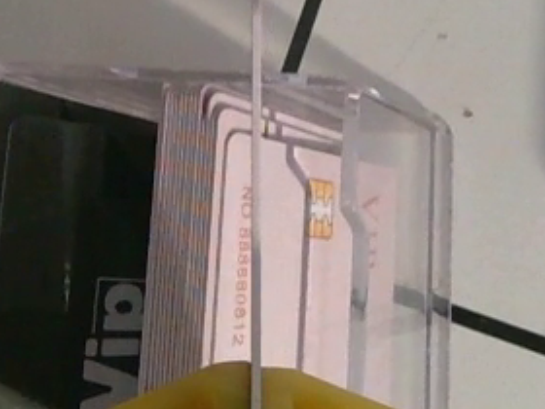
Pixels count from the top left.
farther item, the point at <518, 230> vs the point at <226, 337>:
the point at <518, 230>
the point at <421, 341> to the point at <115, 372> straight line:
7.0 centimeters
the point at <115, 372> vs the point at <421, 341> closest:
the point at <115, 372>
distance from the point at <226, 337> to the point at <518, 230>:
7.7 centimeters
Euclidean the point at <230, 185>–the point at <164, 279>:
2.0 centimeters
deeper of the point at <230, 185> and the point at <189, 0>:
the point at <189, 0>
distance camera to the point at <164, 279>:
13.3 centimeters
